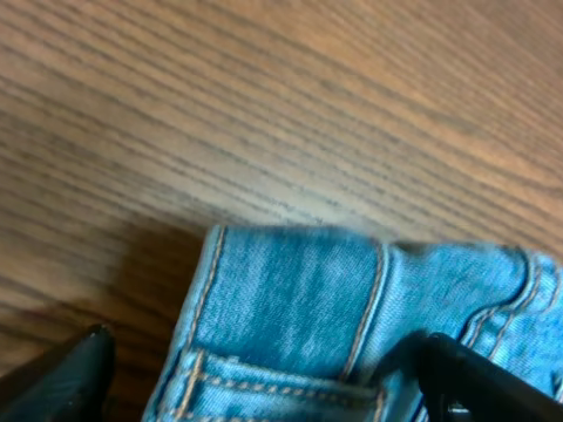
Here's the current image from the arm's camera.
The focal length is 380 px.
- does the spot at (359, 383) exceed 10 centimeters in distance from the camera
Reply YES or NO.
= NO
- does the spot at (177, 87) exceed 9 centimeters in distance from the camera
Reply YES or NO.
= YES
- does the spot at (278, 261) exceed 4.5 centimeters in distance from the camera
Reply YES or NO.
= YES
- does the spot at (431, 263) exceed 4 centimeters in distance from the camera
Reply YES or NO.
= YES
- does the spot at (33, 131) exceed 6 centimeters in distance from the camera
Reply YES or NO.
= YES
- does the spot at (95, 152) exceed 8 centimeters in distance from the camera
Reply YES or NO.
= YES
